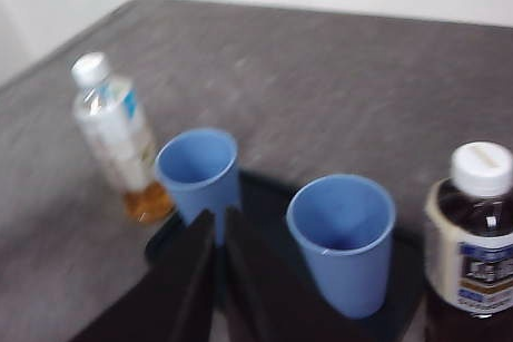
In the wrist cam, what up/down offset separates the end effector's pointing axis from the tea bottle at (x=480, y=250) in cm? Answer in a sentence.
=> The gripper's vertical error to the tea bottle at (x=480, y=250), expressed in its own frame, is 12 centimetres down.
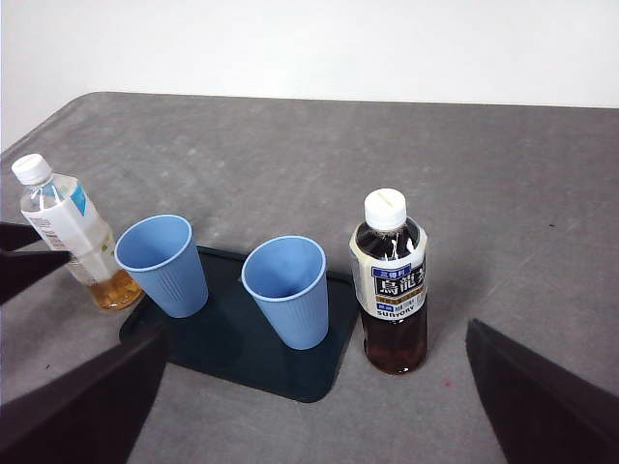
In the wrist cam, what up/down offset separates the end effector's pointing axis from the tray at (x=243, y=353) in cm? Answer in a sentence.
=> The gripper's vertical error to the tray at (x=243, y=353), expressed in its own frame, is 23 centimetres down.
